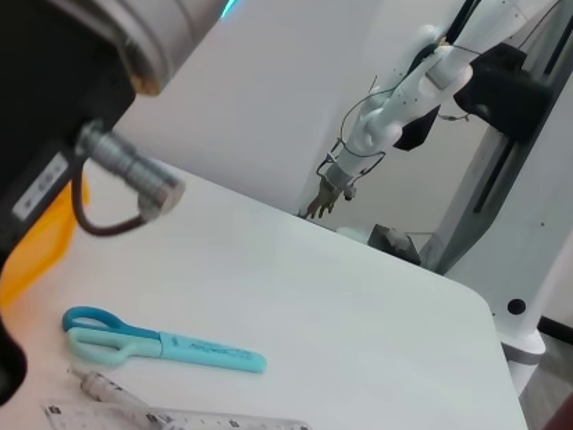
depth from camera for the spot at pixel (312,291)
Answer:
65 cm
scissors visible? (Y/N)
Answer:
Y
